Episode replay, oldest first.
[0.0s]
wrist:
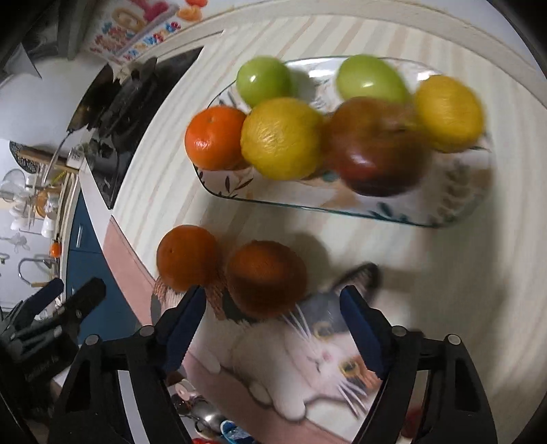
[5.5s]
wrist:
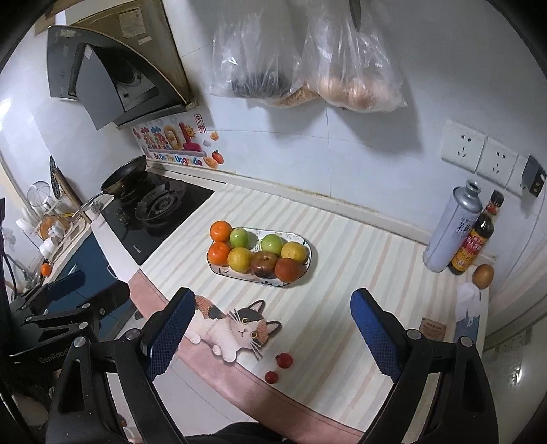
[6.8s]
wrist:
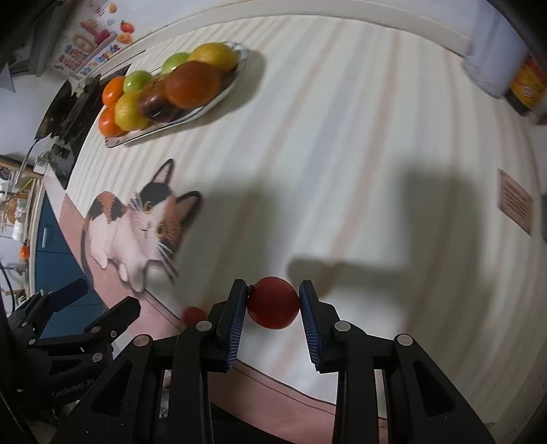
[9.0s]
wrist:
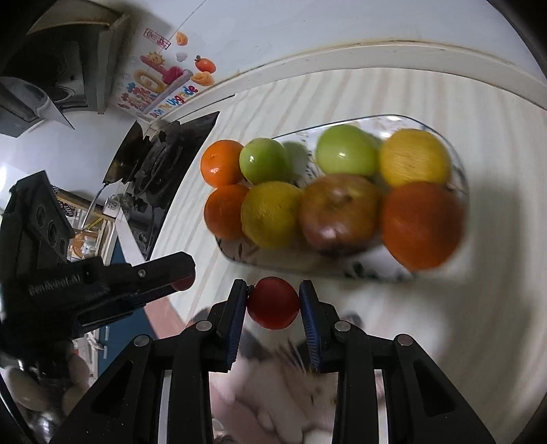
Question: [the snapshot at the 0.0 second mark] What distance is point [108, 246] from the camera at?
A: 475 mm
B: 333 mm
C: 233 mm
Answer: B

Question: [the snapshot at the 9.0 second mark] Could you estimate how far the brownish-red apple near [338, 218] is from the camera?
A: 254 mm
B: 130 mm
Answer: B

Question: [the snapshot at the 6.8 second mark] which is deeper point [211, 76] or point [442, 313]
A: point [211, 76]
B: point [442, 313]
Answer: A

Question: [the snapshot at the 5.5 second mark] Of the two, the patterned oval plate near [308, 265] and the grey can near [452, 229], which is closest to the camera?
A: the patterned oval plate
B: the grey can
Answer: B

